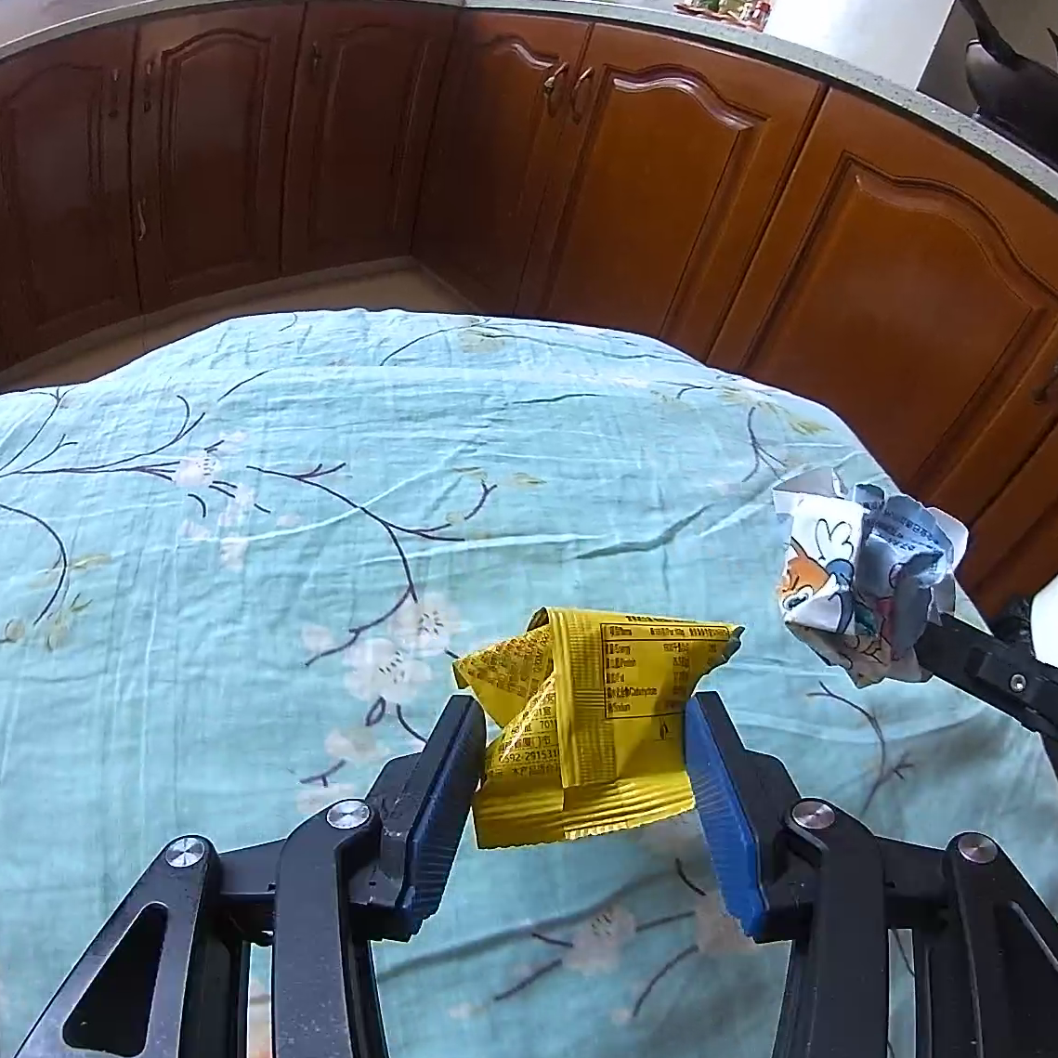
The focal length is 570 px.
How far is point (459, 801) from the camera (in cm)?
9.3
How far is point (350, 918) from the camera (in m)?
0.058
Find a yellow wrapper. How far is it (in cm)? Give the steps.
Location: (588, 696)
Edge pixels: (593, 611), (619, 829)
Size in pixels = sqrt((619 - 593)^2 + (829 - 611)^2) = 220 px
True size: about 4.5 cm
Depth = focal length * true size / size in pixels = 570 * 4.5 / 220 = 11.7 cm
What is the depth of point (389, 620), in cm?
18.3
